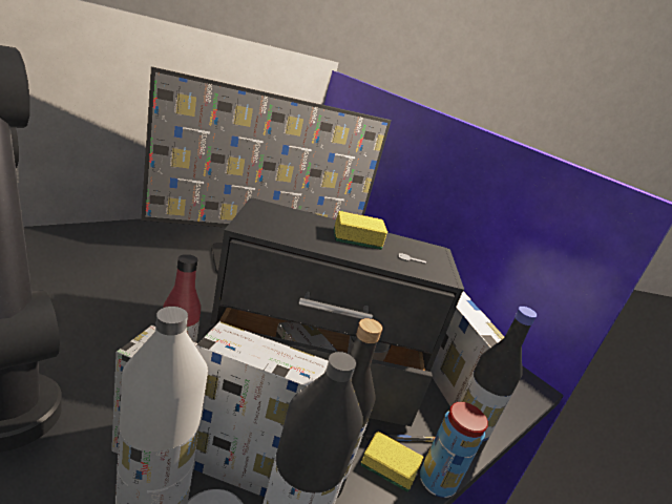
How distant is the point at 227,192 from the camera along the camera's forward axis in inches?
45.32

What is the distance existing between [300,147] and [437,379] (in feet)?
2.131

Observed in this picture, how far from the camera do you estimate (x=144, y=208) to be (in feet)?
3.647

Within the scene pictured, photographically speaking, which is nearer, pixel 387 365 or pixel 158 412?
pixel 158 412

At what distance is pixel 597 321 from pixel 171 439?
34.99 inches

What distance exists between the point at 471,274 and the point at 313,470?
0.818 meters

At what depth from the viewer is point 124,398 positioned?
51.0cm

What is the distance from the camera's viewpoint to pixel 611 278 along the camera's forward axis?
0.932 meters

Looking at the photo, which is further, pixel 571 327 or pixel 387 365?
pixel 571 327

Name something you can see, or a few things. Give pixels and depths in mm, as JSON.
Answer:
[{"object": "jar", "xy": [454, 448], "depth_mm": 677}, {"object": "bottle", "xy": [499, 373], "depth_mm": 737}, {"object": "sponge", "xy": [359, 230], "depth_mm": 818}]

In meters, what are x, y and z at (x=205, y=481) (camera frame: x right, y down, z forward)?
(-0.187, 0.332, 0.674)

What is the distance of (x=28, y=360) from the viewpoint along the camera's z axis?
63.1cm

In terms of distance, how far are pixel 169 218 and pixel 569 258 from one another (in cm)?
95.7

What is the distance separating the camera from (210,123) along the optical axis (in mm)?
1059

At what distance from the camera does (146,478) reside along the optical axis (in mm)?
545

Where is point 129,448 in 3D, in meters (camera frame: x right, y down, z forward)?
(-0.230, 0.221, 0.530)

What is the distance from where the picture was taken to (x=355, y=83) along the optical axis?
4.698 feet

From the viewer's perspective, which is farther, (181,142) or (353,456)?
(181,142)
